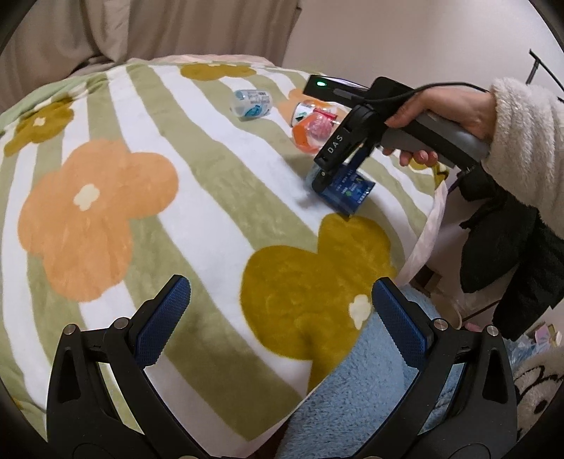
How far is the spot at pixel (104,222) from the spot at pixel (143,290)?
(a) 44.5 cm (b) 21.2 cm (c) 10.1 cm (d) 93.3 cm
c
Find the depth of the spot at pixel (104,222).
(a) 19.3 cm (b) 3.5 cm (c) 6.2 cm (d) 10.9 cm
a
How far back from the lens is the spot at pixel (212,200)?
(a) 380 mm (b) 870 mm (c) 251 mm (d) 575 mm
c
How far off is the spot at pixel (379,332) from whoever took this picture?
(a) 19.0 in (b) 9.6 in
b
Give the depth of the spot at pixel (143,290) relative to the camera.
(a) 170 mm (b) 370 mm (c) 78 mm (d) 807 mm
a
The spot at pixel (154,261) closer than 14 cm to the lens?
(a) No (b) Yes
a
